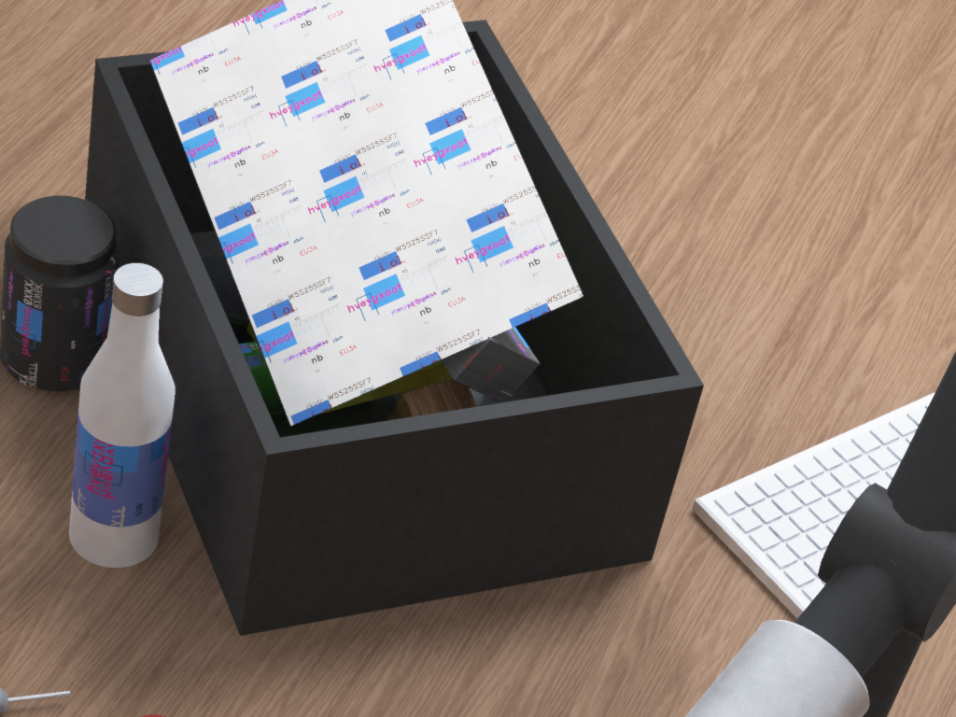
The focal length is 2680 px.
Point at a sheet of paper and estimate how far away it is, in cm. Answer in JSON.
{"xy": [361, 190], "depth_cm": 181.0}
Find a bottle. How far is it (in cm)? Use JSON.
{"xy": [123, 429], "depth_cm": 169.3}
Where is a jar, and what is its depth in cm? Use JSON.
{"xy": [56, 290], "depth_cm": 181.8}
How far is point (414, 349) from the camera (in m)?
1.763
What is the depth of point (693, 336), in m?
2.042
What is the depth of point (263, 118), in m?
1.843
